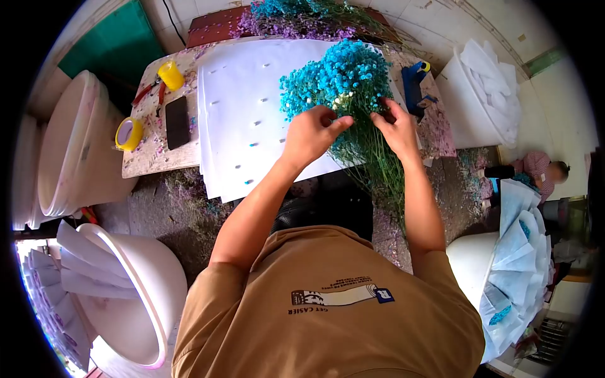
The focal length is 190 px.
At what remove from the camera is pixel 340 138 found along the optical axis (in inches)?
15.48

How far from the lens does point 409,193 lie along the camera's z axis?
1.232 feet

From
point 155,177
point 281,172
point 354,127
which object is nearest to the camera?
point 281,172

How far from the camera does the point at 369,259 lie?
355 mm

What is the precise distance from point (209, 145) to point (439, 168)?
161.7 centimetres

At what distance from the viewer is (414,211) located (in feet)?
1.215

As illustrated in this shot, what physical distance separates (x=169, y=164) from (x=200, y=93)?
223mm

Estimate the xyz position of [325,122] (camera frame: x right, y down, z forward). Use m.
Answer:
(0.032, -0.142, 0.355)

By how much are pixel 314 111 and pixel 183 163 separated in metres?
0.380

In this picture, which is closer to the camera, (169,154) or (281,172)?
(281,172)

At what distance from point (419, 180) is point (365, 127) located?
162mm

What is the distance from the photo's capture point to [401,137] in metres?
0.333

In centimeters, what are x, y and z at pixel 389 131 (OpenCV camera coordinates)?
(15.7, -12.6, 34.0)

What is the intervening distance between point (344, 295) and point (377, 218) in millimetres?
1012

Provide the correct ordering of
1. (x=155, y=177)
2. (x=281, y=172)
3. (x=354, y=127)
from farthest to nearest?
1. (x=155, y=177)
2. (x=354, y=127)
3. (x=281, y=172)

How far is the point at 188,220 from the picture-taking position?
39.77 inches

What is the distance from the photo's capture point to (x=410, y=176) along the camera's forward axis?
357mm

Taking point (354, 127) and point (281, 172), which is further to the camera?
point (354, 127)

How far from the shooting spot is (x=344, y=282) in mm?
266

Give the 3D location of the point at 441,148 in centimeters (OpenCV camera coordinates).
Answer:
(49.5, -17.9, 58.6)

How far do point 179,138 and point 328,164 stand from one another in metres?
0.422

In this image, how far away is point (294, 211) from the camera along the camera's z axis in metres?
0.453

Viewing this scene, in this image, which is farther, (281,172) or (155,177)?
(155,177)
